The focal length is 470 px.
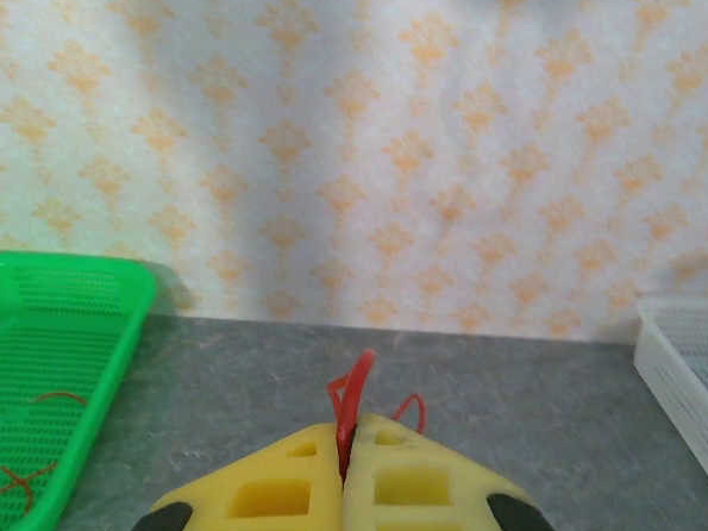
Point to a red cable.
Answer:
(350, 400)

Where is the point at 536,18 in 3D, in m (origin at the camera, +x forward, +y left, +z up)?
(0.465, -0.180, 0.245)

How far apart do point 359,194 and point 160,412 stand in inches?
14.20

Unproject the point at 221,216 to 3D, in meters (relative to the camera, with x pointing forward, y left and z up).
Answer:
(0.594, 0.168, 0.063)

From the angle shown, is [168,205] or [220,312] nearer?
[168,205]

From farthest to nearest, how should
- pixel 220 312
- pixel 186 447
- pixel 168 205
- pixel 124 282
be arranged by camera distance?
pixel 220 312 → pixel 124 282 → pixel 168 205 → pixel 186 447

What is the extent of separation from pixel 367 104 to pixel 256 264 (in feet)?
0.86

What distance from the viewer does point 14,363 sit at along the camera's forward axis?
0.58 metres

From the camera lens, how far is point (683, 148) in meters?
0.55

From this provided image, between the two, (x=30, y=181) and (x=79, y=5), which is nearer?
(x=79, y=5)

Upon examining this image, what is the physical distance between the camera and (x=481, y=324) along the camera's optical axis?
2.358 ft

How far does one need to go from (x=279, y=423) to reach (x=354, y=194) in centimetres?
29.5

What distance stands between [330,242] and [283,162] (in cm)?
12.6

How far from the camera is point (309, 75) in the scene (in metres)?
0.49

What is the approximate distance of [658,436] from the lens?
24.21 inches

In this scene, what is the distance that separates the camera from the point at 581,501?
53.3 centimetres

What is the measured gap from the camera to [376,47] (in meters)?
0.48

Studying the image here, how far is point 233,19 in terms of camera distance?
0.46 m
